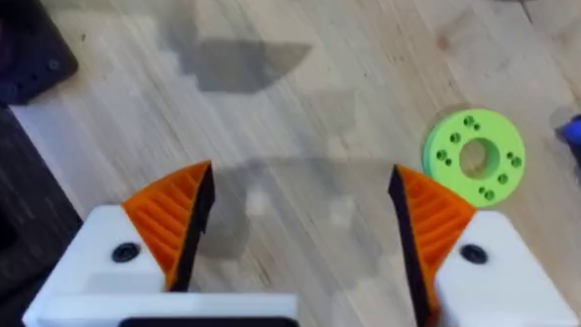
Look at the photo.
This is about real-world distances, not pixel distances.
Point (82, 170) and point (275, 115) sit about 18.2 centimetres from each other.
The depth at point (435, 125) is 34.0 centimetres.
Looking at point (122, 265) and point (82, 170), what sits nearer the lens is point (122, 265).
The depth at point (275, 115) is 33.6 centimetres.
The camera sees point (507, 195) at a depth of 34.7 centimetres.
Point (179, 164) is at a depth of 33.5 centimetres.
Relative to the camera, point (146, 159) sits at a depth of 33.4 centimetres.
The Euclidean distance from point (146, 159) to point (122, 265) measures 23.4 centimetres.
